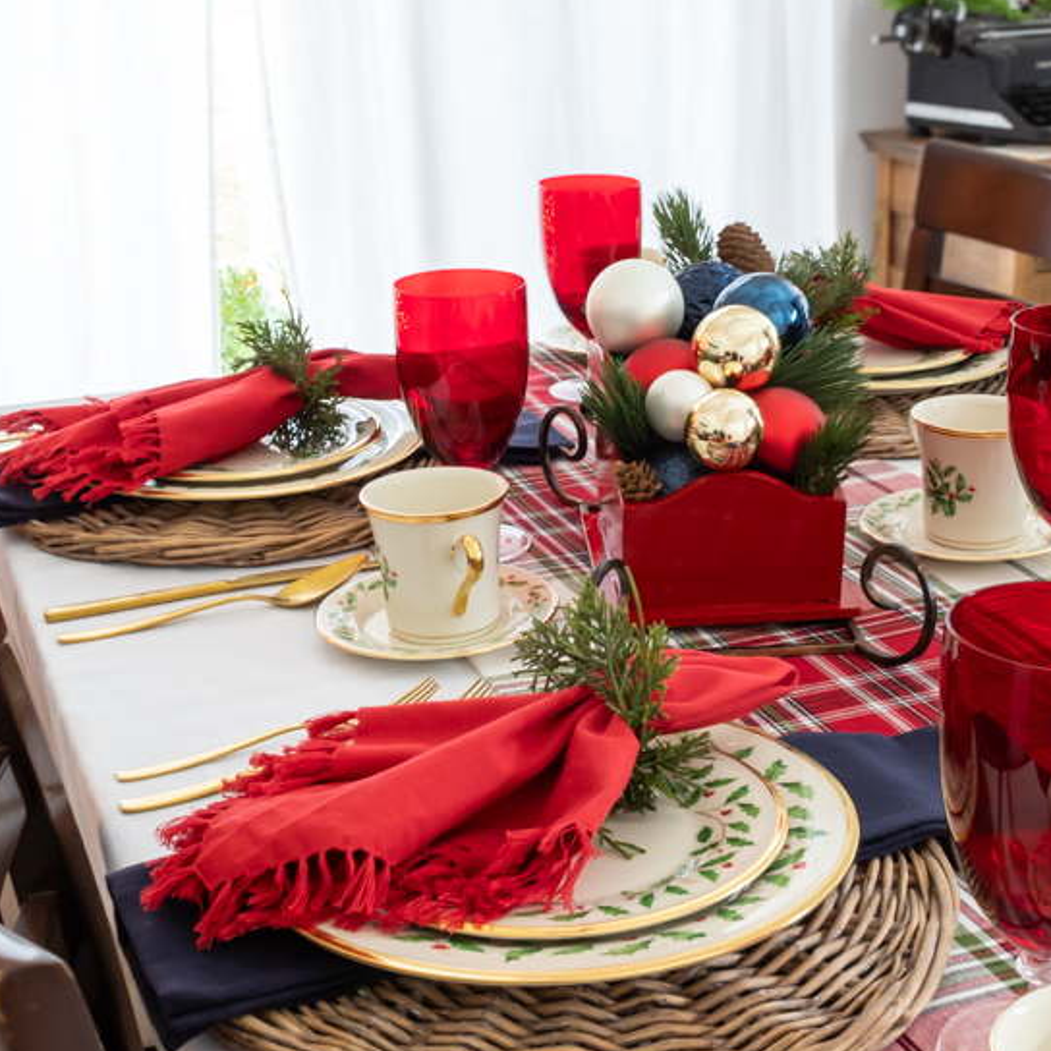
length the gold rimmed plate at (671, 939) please 8.8in
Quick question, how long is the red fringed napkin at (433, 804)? 11.9in
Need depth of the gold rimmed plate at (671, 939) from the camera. 40.1in
